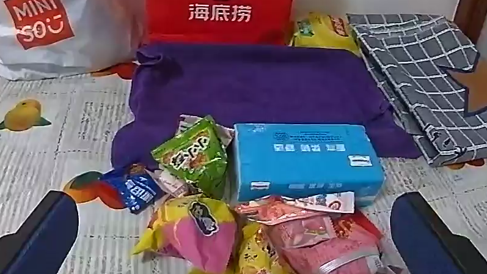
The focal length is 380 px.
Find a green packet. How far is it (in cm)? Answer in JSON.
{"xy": [194, 157], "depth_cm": 36.6}
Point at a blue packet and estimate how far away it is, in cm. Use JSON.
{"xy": [133, 189], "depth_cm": 37.6}
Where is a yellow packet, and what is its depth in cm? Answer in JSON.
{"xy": [321, 29], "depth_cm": 65.1}
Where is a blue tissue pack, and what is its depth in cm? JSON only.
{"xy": [306, 161], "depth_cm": 37.2}
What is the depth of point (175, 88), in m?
0.55
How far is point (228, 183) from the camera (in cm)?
37.8
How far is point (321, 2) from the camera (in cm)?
71.5
